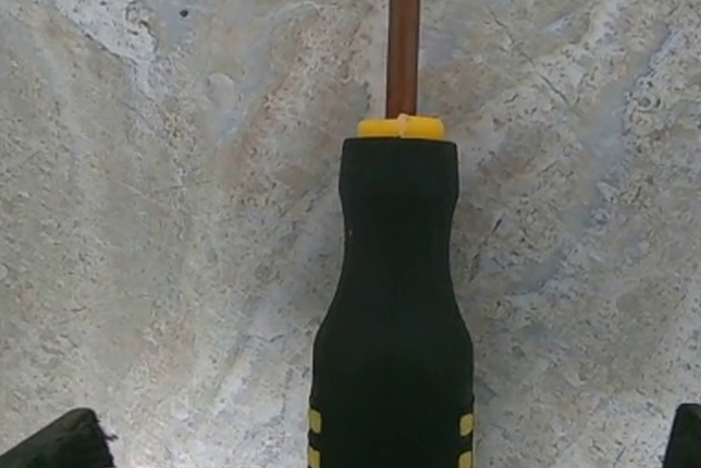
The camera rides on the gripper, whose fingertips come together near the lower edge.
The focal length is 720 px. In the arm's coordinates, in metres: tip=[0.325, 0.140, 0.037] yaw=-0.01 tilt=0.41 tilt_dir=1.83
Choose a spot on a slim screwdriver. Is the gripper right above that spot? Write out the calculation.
Slim screwdriver: pixel (390, 349)
Spot straight below the gripper: (390, 432)
Offset right in the picture ≈ 0.000 m
Offset up in the picture ≈ 0.011 m
Picture right, in the arm's axes = (cos(yaw), sin(yaw)) = (cos(-0.01), sin(-0.01)) = (1.000, -0.010)
Picture up, in the arm's axes = (-sin(yaw), cos(yaw)) = (0.010, 1.000)
Move = offset right × picture right + offset up × picture up = 0.000 × (1.000, -0.010) + 0.011 × (0.010, 1.000) = (0.000, 0.011) m
New position = tip + move = (0.325, 0.140) + (0.000, 0.011) = (0.325, 0.151) m
Distance to move = √(0.000² + 0.011²) = 0.011 m
Lined up (within 0.02 m)? 0.011 < 0.02, so yes
